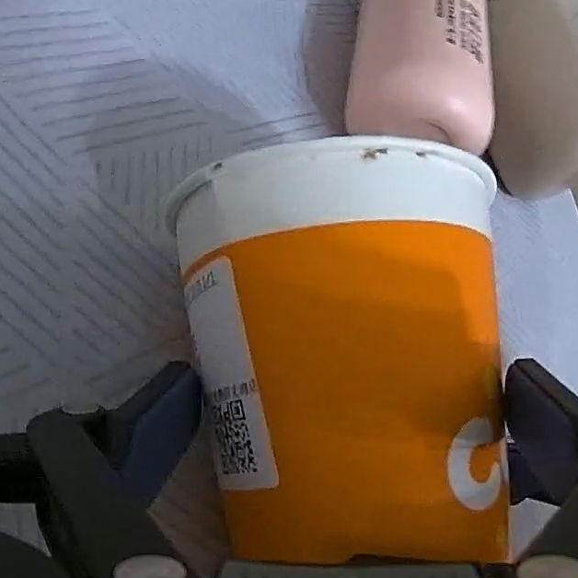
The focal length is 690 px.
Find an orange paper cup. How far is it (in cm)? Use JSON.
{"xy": [340, 280], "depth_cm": 12.9}
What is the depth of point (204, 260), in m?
0.141
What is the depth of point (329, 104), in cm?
29.0
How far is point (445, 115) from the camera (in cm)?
26.1
